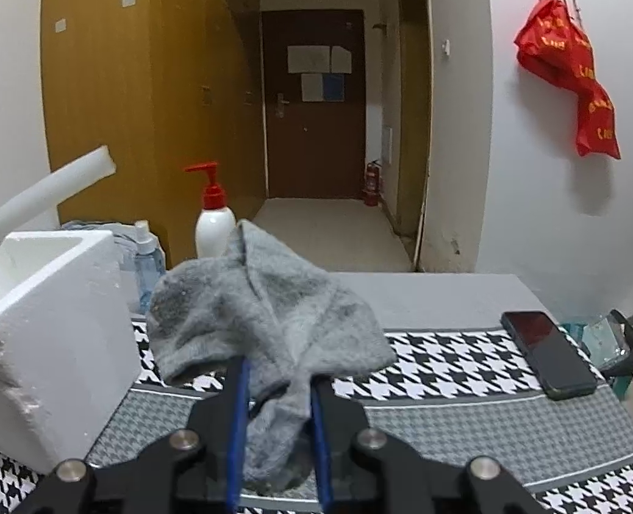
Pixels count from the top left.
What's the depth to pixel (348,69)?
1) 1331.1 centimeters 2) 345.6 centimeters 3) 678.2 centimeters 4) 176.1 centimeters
2
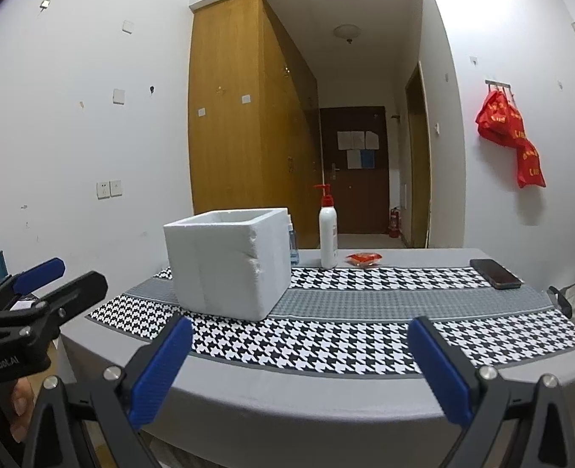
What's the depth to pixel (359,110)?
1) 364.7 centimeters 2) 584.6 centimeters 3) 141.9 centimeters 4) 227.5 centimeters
1
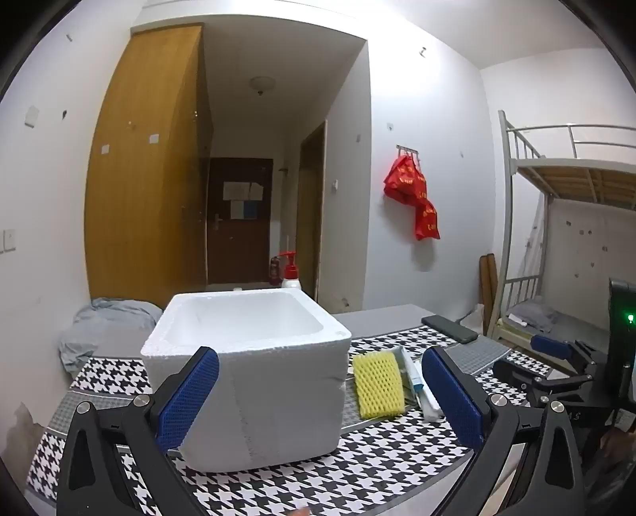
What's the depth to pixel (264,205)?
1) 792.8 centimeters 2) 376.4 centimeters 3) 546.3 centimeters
2
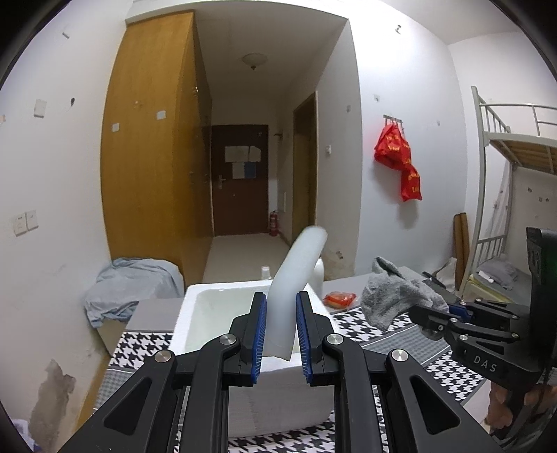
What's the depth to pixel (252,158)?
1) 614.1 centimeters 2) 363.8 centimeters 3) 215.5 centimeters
2
